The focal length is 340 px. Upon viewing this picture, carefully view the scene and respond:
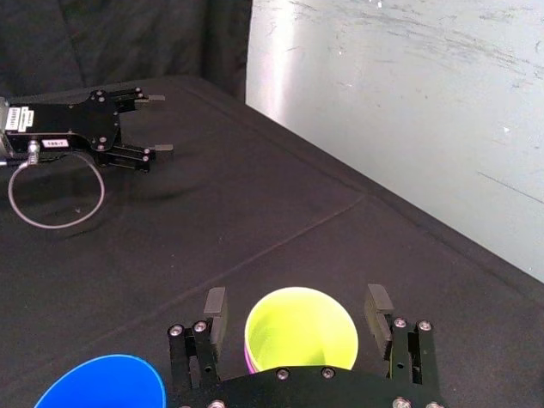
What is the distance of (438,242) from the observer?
39.1cm

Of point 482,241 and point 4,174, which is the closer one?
point 4,174

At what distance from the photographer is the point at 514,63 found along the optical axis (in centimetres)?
52.2

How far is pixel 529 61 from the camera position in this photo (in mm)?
506

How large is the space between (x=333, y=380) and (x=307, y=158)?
43.4 centimetres

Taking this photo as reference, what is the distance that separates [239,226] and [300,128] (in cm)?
66.2

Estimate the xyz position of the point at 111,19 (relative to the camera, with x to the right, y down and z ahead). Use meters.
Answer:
(-0.316, -0.364, 0.668)

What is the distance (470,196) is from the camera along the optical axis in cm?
64.4

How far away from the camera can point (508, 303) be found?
0.326 metres

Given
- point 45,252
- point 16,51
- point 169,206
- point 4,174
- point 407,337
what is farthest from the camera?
point 16,51

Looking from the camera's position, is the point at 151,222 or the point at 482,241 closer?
the point at 151,222

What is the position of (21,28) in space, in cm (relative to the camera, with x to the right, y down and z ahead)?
(-44.4, -31.0, 60.3)

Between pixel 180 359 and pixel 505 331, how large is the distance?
0.301 metres

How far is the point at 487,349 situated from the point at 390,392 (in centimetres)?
23.5

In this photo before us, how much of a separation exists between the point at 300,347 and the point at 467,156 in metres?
0.558

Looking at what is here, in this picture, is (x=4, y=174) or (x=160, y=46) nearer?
(x=4, y=174)

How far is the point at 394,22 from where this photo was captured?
2.176 ft

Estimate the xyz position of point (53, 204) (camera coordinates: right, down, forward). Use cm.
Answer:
(-26.3, 0.0, 40.6)

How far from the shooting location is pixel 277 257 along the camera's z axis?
1.181 ft

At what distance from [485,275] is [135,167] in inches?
15.14

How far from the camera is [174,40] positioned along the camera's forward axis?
0.758 m

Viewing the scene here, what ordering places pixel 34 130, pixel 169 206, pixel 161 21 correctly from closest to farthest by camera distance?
pixel 34 130 → pixel 169 206 → pixel 161 21

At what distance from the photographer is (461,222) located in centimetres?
67.6
